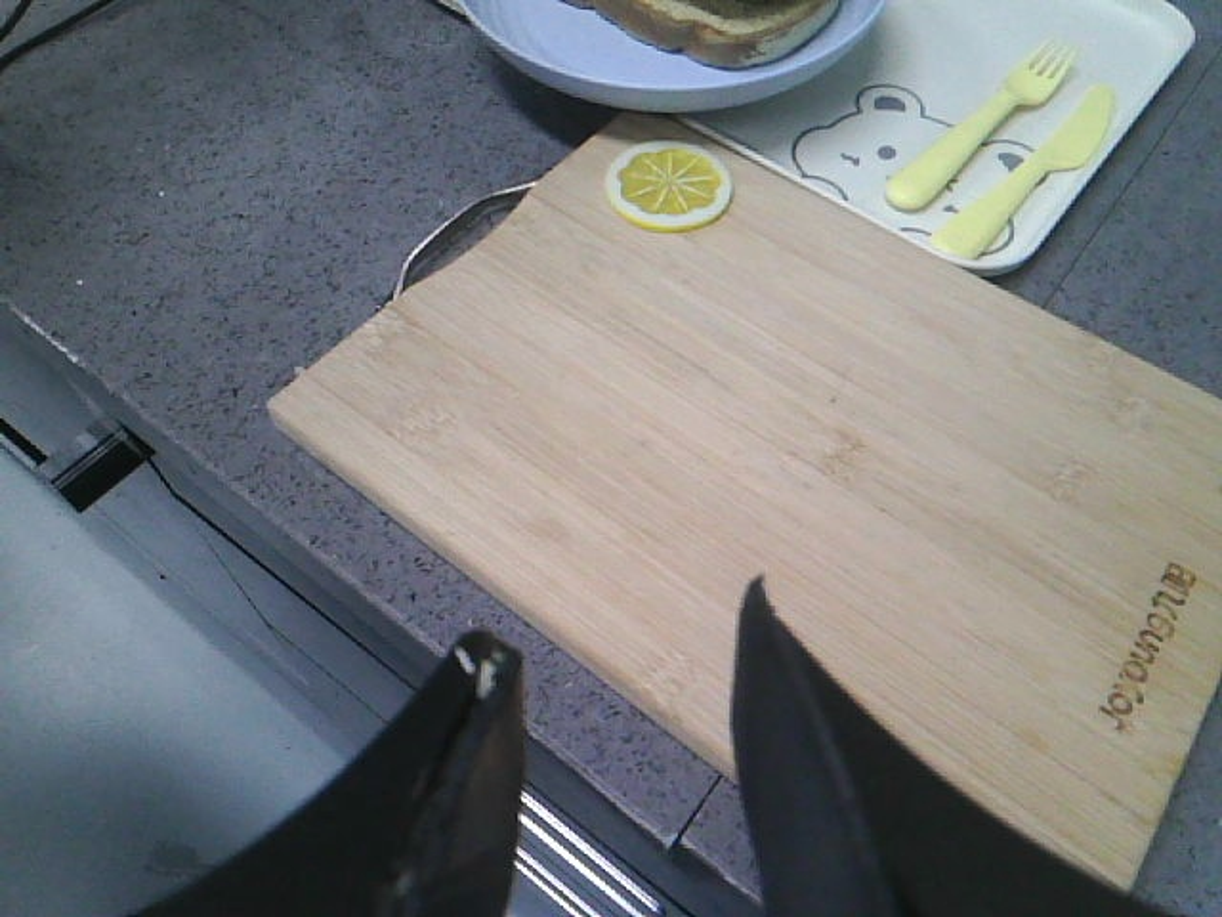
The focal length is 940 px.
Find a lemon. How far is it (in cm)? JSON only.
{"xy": [669, 186], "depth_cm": 43.1}
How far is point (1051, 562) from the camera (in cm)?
33.4
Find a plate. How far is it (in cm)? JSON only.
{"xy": [558, 42], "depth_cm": 49.0}
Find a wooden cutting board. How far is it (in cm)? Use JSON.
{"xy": [625, 421], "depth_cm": 36.3}
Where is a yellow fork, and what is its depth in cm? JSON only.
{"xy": [1033, 81], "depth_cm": 49.8}
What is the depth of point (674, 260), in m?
0.411
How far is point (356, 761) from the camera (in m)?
0.083
